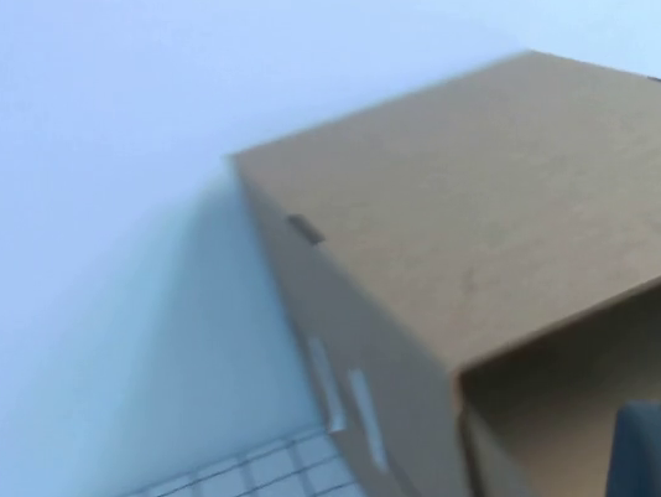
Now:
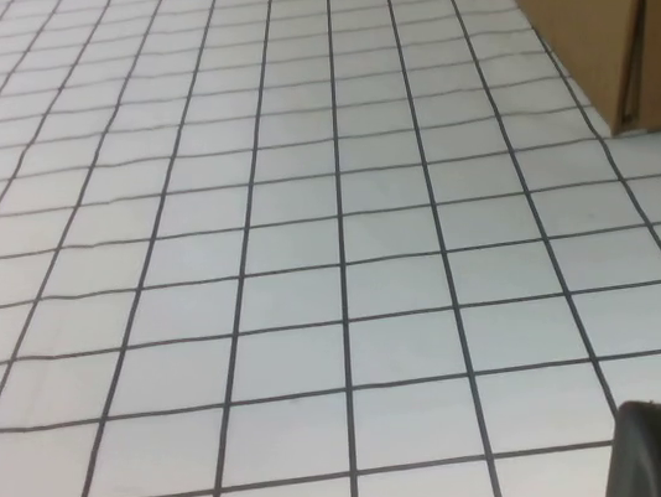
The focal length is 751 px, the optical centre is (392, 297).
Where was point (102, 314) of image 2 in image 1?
out of view
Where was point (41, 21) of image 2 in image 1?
out of view
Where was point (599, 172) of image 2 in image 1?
out of view
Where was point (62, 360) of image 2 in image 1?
out of view
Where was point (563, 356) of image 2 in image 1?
out of view
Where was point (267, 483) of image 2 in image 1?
out of view
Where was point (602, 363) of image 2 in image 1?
out of view
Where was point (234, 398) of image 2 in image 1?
out of view
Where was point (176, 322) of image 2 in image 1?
out of view
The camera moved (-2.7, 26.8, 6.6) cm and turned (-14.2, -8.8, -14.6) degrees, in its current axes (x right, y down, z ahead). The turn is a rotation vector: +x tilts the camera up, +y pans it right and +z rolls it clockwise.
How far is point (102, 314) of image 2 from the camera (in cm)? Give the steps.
Same point in image 1: out of view, so can't triangulate
Estimated depth ≈ 36.1 cm
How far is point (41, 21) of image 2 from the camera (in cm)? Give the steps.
Same point in image 1: out of view, so can't triangulate
Estimated depth ≈ 69.6 cm
